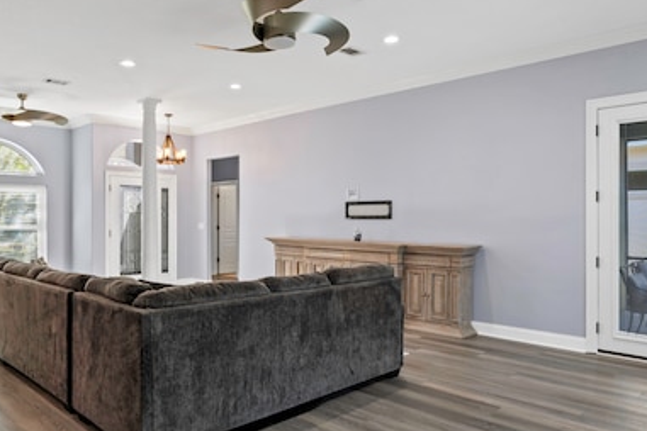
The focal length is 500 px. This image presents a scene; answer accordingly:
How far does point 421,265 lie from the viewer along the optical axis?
5.72 m

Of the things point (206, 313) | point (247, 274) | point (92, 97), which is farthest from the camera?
point (247, 274)

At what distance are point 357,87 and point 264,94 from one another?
48.9 inches

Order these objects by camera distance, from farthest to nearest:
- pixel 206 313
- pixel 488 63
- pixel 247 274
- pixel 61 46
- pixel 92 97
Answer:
pixel 247 274, pixel 92 97, pixel 488 63, pixel 61 46, pixel 206 313

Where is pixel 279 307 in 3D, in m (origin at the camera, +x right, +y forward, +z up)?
(-0.29, 3.15, -0.59)

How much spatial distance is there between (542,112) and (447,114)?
1022 millimetres

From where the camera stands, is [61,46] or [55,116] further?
[55,116]

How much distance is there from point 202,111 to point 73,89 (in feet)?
6.57

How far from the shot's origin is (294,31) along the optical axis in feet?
10.8

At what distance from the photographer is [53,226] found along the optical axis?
319 inches

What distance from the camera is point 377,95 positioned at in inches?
260

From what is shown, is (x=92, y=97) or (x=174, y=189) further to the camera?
(x=174, y=189)

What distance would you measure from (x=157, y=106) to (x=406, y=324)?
4.53 meters

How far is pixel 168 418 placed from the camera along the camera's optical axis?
8.36 ft

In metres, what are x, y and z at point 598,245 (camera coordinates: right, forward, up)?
(2.52, 4.95, -0.28)

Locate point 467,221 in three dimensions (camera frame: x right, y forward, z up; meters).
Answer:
(1.57, 5.79, -0.07)

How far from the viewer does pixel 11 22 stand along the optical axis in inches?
159

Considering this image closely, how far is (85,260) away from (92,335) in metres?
5.67

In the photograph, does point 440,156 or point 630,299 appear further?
point 440,156

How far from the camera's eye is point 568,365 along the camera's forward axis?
4.57 metres

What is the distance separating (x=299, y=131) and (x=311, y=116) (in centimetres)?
30

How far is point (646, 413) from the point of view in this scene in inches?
138

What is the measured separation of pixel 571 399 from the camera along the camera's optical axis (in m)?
3.72
